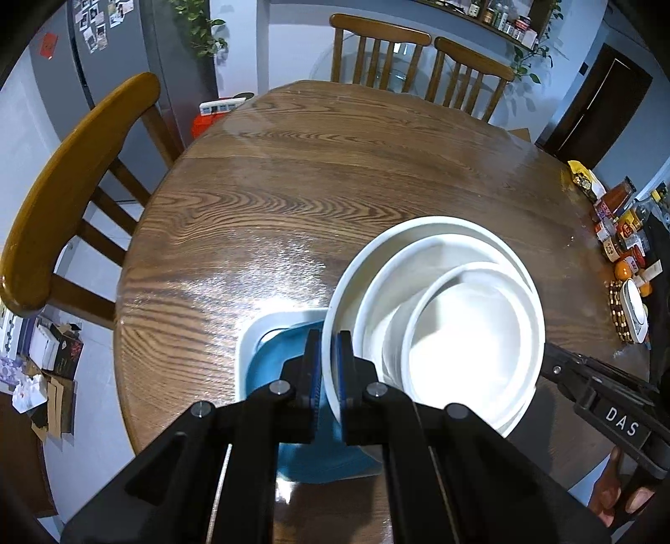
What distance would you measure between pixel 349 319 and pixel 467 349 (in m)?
0.064

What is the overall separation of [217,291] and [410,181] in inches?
11.11

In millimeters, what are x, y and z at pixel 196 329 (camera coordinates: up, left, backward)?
(-53, 132, -212)

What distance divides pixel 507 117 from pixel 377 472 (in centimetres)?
174.2

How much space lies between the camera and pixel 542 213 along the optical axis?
14.38 inches

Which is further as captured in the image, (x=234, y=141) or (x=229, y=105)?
(x=229, y=105)

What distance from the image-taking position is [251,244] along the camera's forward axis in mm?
259

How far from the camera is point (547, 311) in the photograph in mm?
268

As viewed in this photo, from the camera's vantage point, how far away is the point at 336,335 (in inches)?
4.36

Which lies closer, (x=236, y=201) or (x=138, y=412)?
(x=138, y=412)

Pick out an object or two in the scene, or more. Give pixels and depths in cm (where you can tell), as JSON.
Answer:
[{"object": "white square dish", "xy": [260, 331], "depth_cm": 19.1}, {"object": "blue square dish", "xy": [272, 368], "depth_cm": 18.9}, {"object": "large white plate", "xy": [419, 228], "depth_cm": 12.7}, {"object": "trivet", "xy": [618, 314]}, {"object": "round wooden table", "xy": [293, 188], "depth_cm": 30.0}]

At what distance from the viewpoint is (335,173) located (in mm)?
322

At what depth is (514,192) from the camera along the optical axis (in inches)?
14.70

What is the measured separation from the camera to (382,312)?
114mm

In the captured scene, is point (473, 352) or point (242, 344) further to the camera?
point (242, 344)

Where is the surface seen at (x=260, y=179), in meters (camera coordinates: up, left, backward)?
(0.120, 0.098, -0.303)

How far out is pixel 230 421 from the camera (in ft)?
0.214

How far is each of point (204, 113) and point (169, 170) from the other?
841 millimetres
